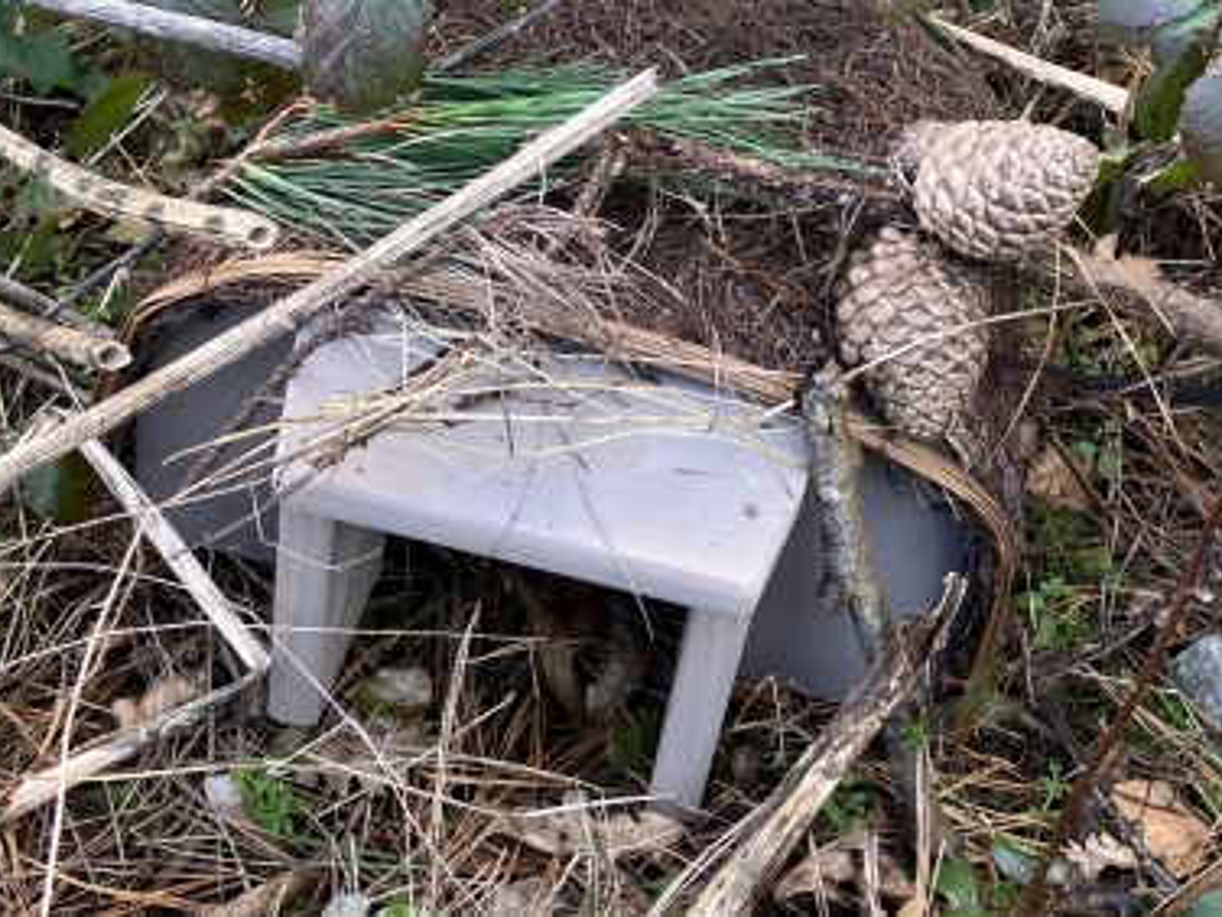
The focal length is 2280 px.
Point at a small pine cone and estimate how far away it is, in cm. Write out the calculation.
Pixel: (914, 317)
Edge pixels: (885, 229), (944, 437)
Size in the image = sqrt((944 - 885)^2 + (437 - 229)^2) = 216 px
True size ≈ 9.0 cm
Depth = focal length * true size / size in the image = 2280 * 9.0 / 216 = 95.0 cm
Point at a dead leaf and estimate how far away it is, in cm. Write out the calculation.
Pixel: (589, 830)
Edge pixels: (492, 827), (684, 834)
Size in the image = sqrt((684 - 492)^2 + (834 - 827)^2) = 192 px
True size ≈ 8.2 cm
Depth = focal length * true size / size in the image = 2280 * 8.2 / 192 = 97.4 cm
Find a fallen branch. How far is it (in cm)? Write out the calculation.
Pixel: (866, 590)
Edge pixels: (814, 375), (931, 856)
Size in the image = sqrt((931 - 814)^2 + (856 - 375)^2) = 495 px
True size ≈ 20.3 cm
Depth = focal length * true size / size in the image = 2280 * 20.3 / 495 = 93.5 cm
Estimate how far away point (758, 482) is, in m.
0.92
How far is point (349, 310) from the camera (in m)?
0.94
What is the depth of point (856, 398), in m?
0.96
